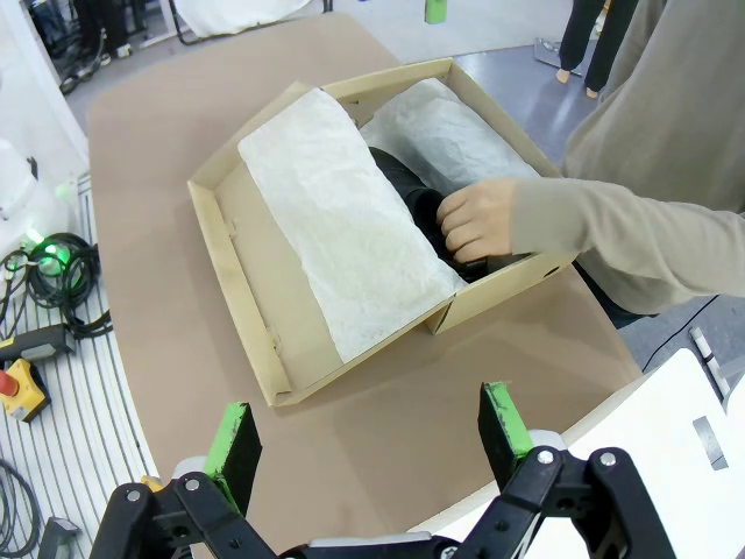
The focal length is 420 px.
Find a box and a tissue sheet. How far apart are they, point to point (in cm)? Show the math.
Box: at (281, 325), depth ≈ 49.0 cm
Tissue sheet: at (374, 270), depth ≈ 42.8 cm
Difference in the image plane ≈ 12.6 cm
Depth difference = 49.0 − 42.8 = 6.2 cm
Total distance = √(difference in the image plane² + depth difference²) = √(12.6² + 6.2²) = 14.0 cm
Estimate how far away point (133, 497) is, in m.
0.083
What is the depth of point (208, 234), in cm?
50.1
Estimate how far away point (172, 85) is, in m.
0.693
